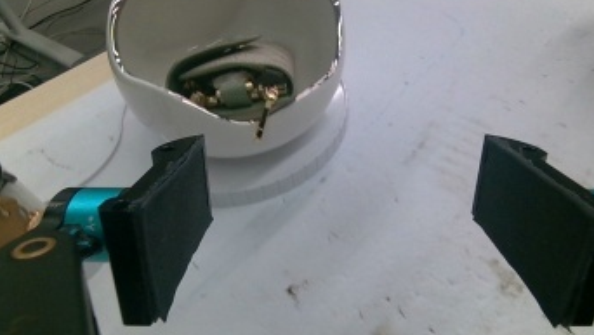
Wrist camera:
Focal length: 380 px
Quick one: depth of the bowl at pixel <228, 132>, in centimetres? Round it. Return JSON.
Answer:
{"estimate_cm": 19}
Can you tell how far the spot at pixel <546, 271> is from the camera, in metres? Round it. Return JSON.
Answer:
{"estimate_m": 0.08}
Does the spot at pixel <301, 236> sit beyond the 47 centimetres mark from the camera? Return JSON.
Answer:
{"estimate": false}
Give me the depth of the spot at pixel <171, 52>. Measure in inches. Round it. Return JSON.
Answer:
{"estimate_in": 10}
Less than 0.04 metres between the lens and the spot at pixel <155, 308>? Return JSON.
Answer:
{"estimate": false}
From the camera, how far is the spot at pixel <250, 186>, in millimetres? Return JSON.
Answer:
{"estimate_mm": 237}
